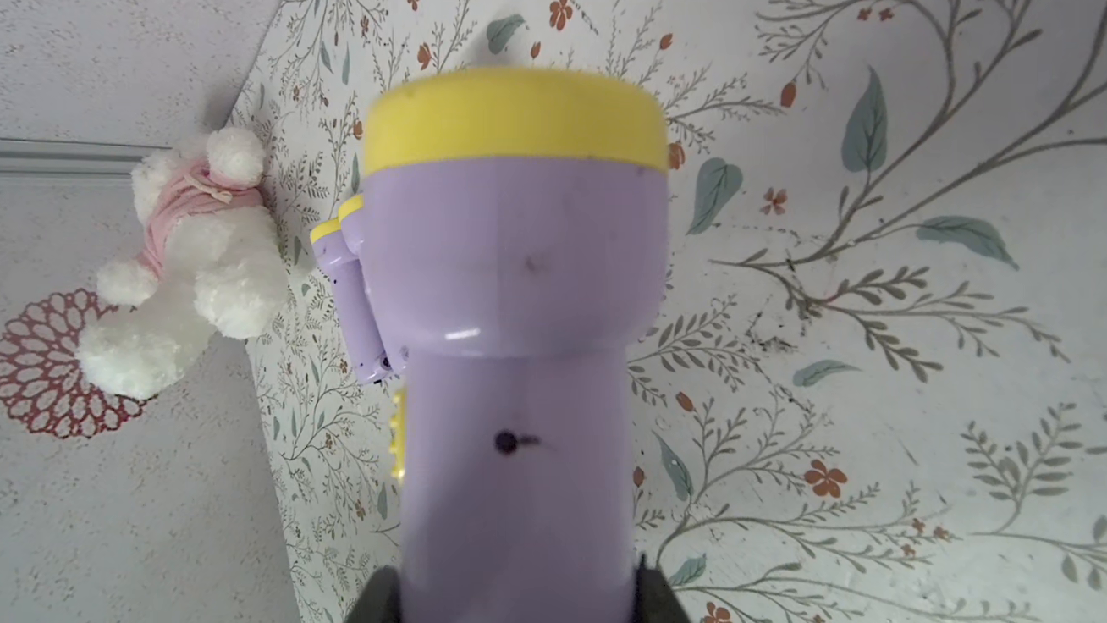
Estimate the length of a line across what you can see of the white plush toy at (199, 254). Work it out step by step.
Physical size: about 24.6 cm
Opposite edges: (164, 387), (233, 127)
Size in the image = sqrt((233 - 164)^2 + (387 - 127)^2) = 269 px
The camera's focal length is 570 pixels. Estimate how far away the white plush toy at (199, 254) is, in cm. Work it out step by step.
Distance from the camera = focal length * physical size / size in the image = 570 * 24.6 / 269 = 52.1 cm
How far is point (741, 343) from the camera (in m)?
0.242
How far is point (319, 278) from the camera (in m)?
0.550
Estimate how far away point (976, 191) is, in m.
0.179
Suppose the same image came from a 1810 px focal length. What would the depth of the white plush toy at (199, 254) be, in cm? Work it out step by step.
Distance from the camera = focal length * physical size / size in the image = 1810 * 24.6 / 269 = 165.5 cm
